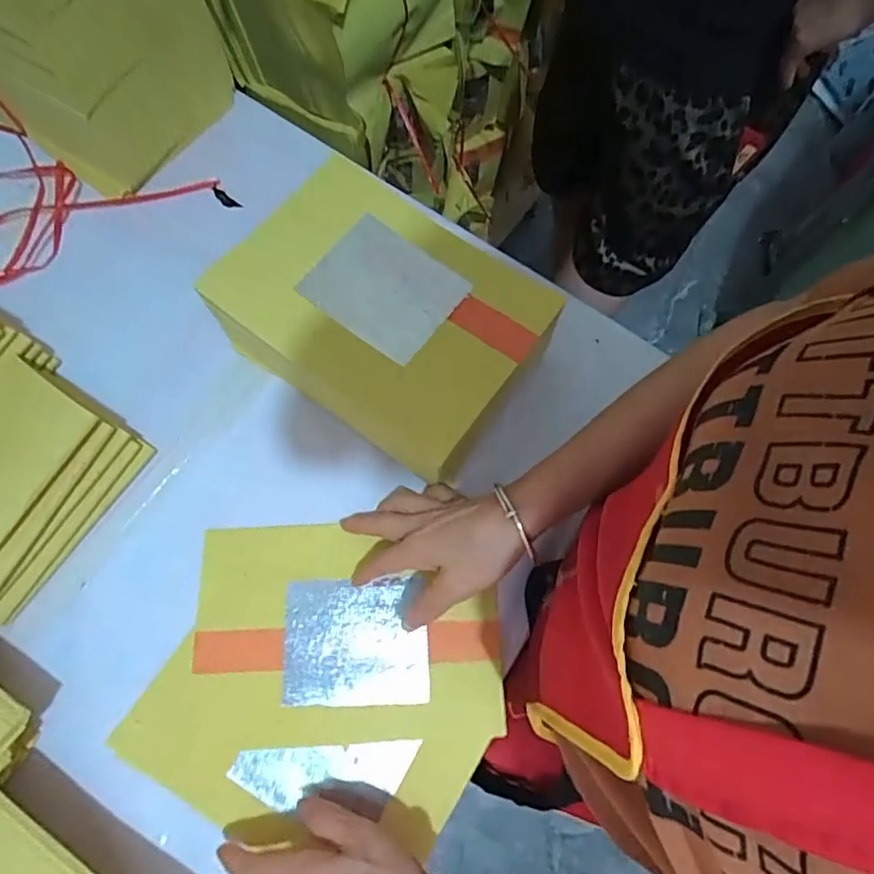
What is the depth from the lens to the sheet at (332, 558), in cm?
42.5
